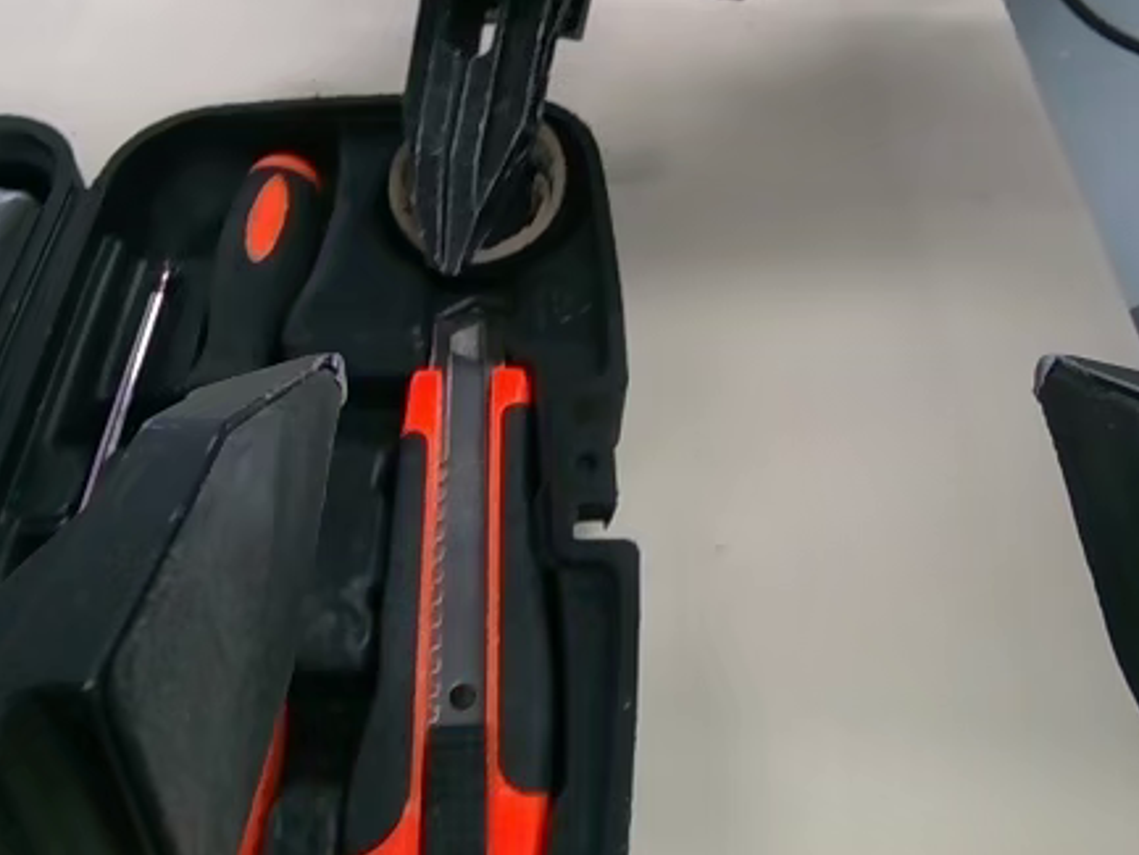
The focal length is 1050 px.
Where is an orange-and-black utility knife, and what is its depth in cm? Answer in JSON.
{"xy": [448, 787], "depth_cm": 18.8}
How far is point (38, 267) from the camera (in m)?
0.265
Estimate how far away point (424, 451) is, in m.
0.230
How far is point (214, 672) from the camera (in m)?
0.071
